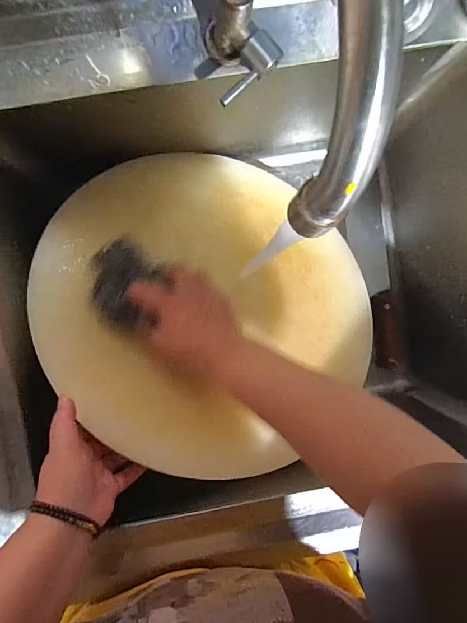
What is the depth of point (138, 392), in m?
0.44
